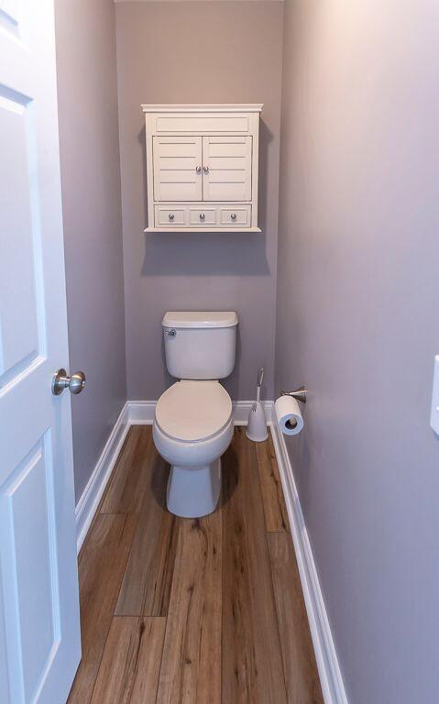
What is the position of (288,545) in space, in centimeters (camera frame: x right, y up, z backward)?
(26, -74, -204)

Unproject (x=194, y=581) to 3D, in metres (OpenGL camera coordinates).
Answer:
(-0.09, -0.80, -1.86)

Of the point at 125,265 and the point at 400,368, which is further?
the point at 125,265

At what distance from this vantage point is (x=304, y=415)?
192cm

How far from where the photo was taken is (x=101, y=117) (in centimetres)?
236

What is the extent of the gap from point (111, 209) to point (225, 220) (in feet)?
1.84

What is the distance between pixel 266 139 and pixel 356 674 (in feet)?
7.80

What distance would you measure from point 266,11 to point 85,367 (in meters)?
1.94

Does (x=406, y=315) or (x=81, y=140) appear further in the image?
(x=81, y=140)

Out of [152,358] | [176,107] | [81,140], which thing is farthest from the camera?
[152,358]

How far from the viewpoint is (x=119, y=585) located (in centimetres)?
183

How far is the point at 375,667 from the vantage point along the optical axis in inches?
41.4

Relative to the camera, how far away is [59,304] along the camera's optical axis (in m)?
1.22

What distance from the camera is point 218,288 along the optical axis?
115 inches

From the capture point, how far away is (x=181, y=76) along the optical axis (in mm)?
2662

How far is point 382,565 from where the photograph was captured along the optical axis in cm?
101

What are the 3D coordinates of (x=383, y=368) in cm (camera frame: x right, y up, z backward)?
(31, -3, -101)

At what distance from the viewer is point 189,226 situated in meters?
2.65

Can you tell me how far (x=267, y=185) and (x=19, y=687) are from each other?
7.89 feet

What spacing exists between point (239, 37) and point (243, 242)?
99cm

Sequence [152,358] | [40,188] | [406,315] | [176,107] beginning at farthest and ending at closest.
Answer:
[152,358]
[176,107]
[40,188]
[406,315]

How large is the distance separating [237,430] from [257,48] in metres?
2.01

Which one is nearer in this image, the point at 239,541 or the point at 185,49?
the point at 239,541
